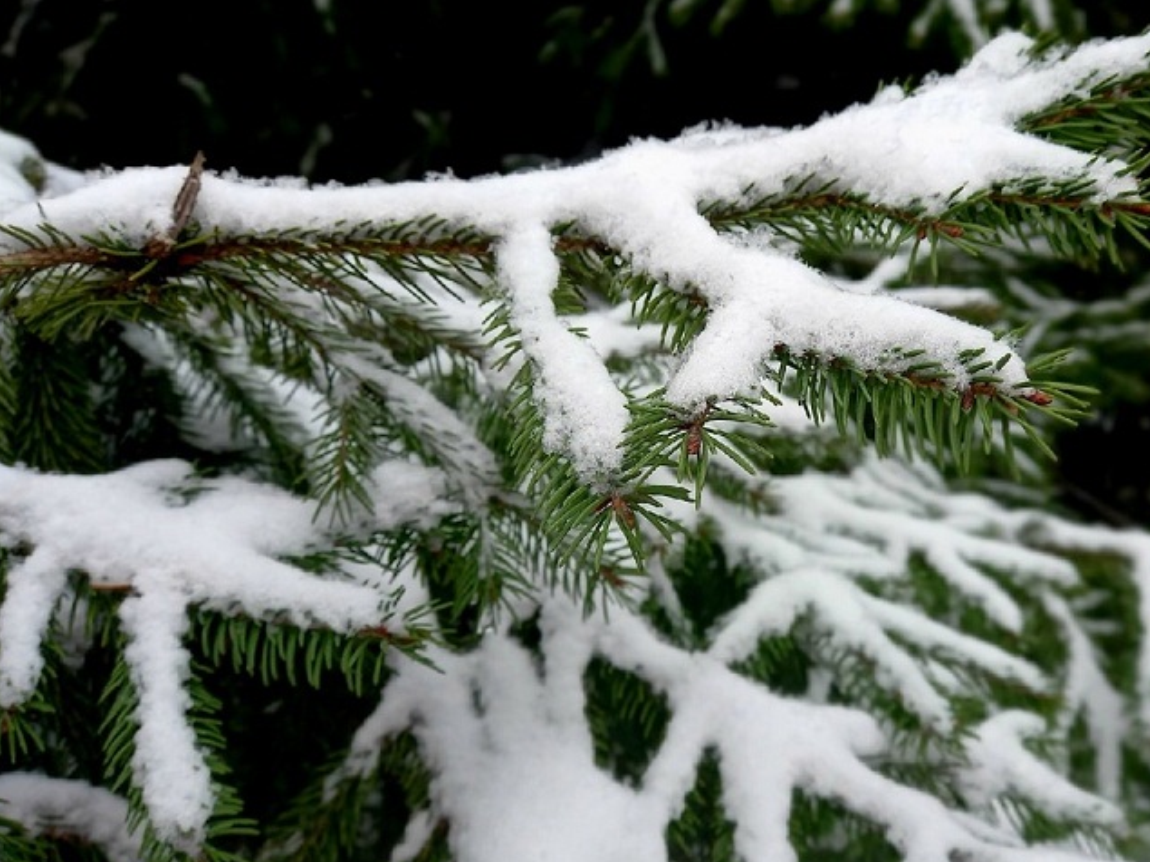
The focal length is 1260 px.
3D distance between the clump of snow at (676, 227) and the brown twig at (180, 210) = 19 cm.
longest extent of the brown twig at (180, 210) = 4 cm.
